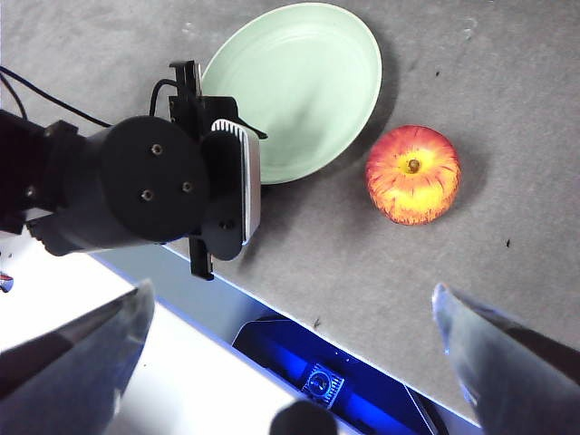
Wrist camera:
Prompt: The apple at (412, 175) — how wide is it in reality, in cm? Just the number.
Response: 6.5

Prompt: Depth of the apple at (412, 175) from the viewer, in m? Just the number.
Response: 0.288

